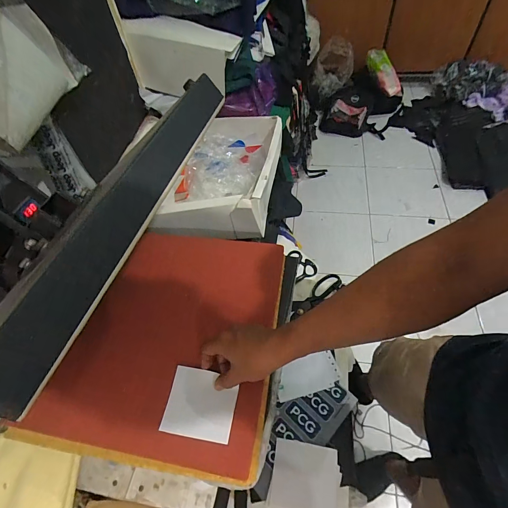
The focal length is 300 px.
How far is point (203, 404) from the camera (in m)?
0.431
